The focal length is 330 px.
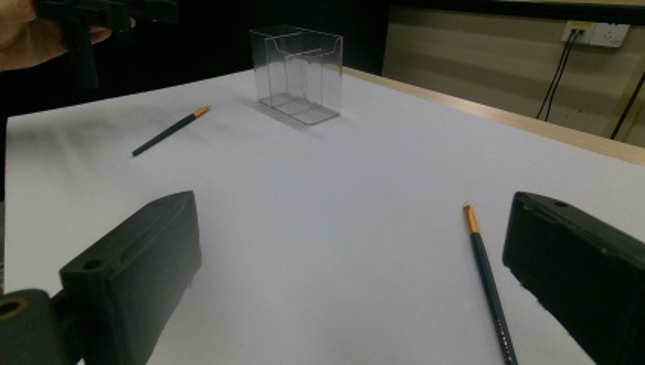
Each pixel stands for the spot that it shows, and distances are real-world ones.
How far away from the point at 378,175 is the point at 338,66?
16.7cm

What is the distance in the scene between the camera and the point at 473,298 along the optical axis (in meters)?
0.202

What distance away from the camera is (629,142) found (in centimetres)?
120.8

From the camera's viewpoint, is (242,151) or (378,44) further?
(378,44)

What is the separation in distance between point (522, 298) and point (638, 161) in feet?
0.995

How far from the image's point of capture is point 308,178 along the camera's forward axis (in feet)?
1.047

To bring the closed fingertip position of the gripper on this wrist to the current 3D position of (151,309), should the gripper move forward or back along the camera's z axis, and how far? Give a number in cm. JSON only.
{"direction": "back", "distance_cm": 4.4}

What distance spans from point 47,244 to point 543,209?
0.317m

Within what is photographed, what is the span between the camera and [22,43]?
1.121 ft

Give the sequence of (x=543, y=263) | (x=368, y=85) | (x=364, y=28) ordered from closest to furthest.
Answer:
(x=543, y=263) < (x=368, y=85) < (x=364, y=28)

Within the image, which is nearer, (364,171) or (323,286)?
(323,286)

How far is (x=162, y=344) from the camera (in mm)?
183

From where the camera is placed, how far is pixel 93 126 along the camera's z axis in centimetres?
43.1

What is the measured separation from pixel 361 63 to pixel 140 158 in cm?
112.3

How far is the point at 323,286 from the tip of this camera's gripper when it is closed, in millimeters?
118

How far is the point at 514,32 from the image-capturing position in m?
1.260

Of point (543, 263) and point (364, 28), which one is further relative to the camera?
point (364, 28)

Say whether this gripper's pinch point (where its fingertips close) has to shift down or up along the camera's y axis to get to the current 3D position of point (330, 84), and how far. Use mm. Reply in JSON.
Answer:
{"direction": "up", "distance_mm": 129}

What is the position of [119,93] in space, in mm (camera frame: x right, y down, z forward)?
(-473, -207, 767)

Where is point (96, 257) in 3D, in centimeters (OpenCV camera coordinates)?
(-4.1, 1.4, 5.9)

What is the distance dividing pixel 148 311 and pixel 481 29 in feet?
5.179

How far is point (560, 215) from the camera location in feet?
0.244

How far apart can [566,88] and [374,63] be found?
734 mm

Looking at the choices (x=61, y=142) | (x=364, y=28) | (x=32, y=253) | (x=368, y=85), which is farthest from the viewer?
(x=364, y=28)

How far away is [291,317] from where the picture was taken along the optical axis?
0.195m

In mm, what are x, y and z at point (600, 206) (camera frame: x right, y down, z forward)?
(233, 20, 275)

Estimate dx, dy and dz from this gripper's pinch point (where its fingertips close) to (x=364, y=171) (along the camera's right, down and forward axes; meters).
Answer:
(0.033, -0.017, 0.218)
